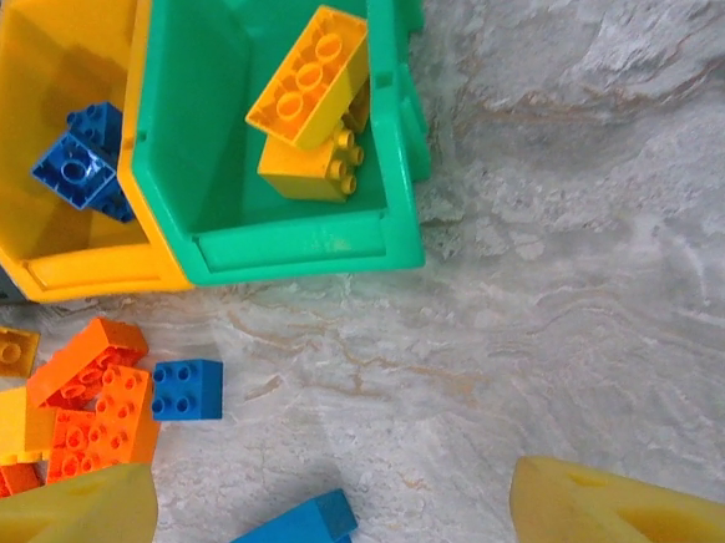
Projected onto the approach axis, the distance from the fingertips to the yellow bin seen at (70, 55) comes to 0.290 m.
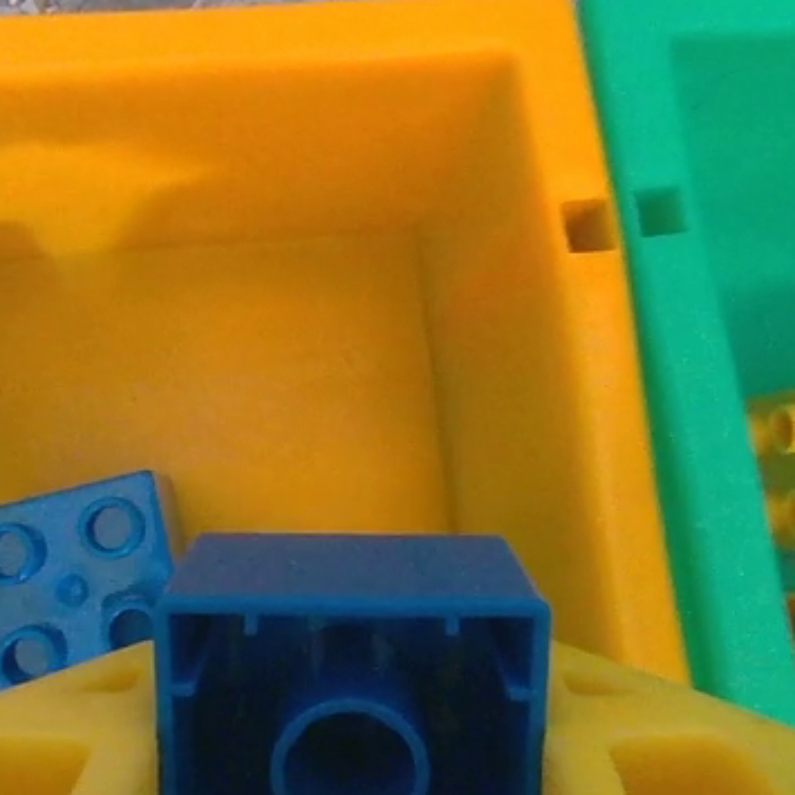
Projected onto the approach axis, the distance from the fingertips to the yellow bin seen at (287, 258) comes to 0.109 m.
